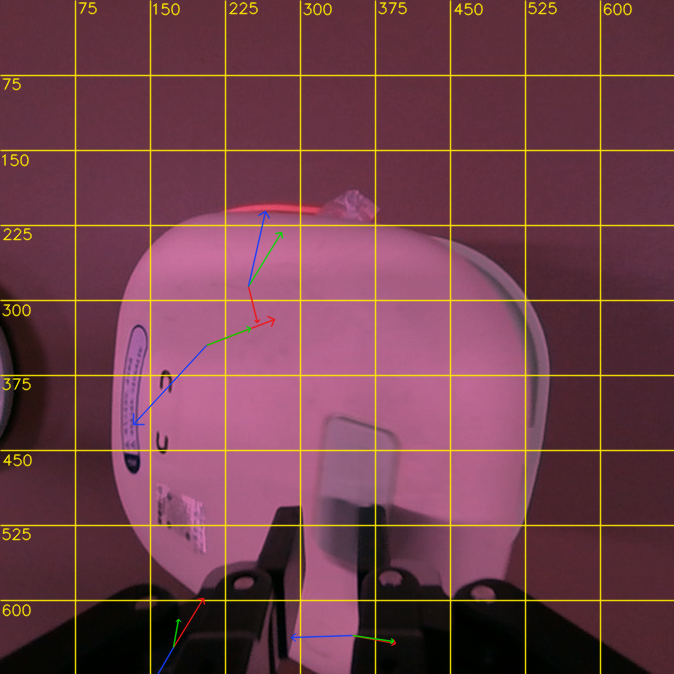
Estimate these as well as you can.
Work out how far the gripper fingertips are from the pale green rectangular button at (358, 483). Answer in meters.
0.013 m
